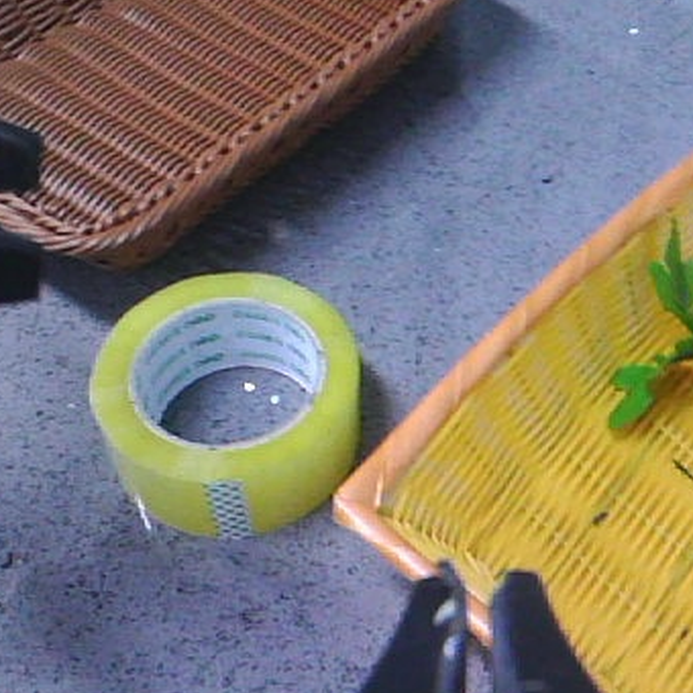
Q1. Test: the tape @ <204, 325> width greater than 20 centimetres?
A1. No.

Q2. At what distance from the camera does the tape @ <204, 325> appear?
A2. 454 millimetres.

